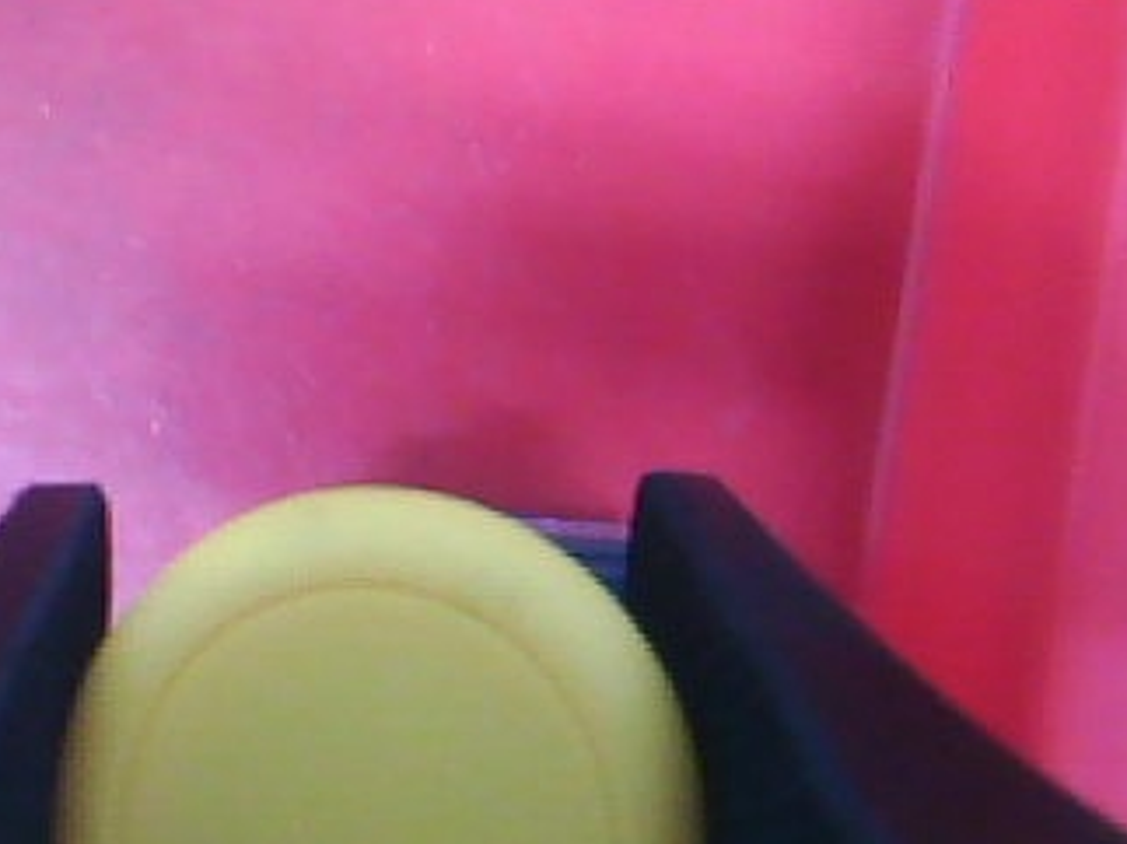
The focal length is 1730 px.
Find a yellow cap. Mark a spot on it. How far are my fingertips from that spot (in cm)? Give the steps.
Where the fingertips would meet: at (372, 608), depth ≈ 12.0 cm
Yellow cap: at (383, 775), depth ≈ 10.2 cm
Ahead = object depth - fingertip depth = 10.2 - 12.0 = -1.8 cm
Right of the fingertips ≈ 0.1 cm
Down from the fingertips ≈ 0.5 cm
Total distance = sqrt(ahead^2 + right^2 + down^2) = sqrt((-1.8)^2 + 0.1^2 + 0.5^2) = 1.9 cm
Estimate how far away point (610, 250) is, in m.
0.19
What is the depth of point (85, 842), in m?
0.10
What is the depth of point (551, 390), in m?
0.19
